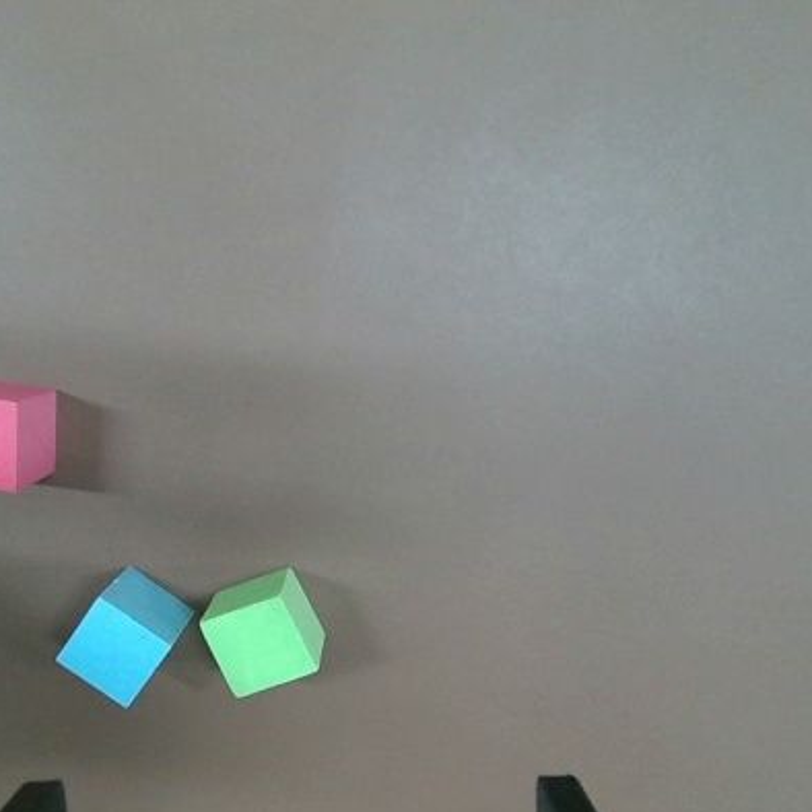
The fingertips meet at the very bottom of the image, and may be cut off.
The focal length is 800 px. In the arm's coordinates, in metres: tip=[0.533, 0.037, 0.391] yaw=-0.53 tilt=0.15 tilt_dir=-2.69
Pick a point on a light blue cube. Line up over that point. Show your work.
Light blue cube: pixel (134, 623)
Where the gripper would land: (383, 447)
Offset right in the image ~ -0.161 m
Offset up in the image ~ -0.106 m
Image right, in the arm's axes = (cos(yaw), sin(yaw)) = (cos(-0.53), sin(-0.53)) = (0.863, -0.506)
Image up, in the arm's axes = (-sin(yaw), cos(yaw)) = (0.506, 0.863)
Move = offset right * image right + offset up * image up = -0.161 * (0.863, -0.506) + (-0.106) * (0.506, 0.863) = (-0.193, -0.010) m
Goal = tip + move = (0.533, 0.037) + (-0.193, -0.010) = (0.340, 0.027) m
Distance to move = sqrt((-0.193)**2 + (-0.010)**2) = 0.193 m
Already lined up (within 0.02 m)? 0.193 >= 0.02, so no
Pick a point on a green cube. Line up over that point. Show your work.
Green cube: pixel (262, 629)
Where the gripper would land: (383, 447)
Offset right in the image ~ -0.077 m
Offset up in the image ~ -0.109 m
Image right, in the arm's axes = (cos(yaw), sin(yaw)) = (cos(-0.53), sin(-0.53)) = (0.863, -0.506)
Image up, in the arm's axes = (-sin(yaw), cos(yaw)) = (0.506, 0.863)
Move = offset right * image right + offset up * image up = -0.077 * (0.863, -0.506) + (-0.109) * (0.506, 0.863) = (-0.122, -0.055) m
Goal = tip + move = (0.533, 0.037) + (-0.122, -0.055) = (0.411, -0.018) m
Distance to move = sqrt((-0.122)**2 + (-0.055)**2) = 0.134 m
Already lined up (within 0.02 m)? 0.134 >= 0.02, so no
